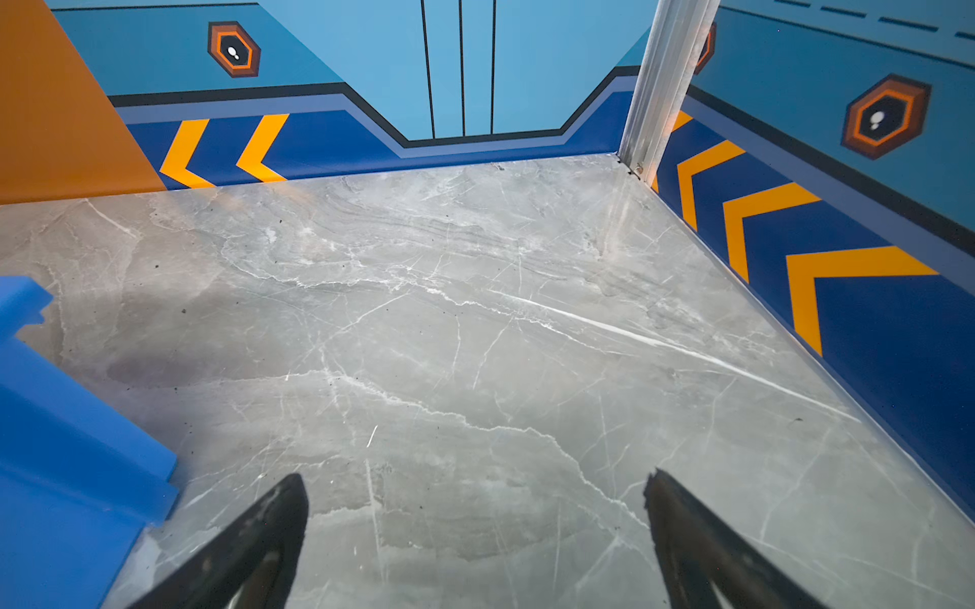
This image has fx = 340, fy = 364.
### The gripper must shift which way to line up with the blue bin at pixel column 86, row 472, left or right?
left

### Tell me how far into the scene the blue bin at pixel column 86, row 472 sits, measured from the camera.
0.128m

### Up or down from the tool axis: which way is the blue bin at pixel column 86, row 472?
down

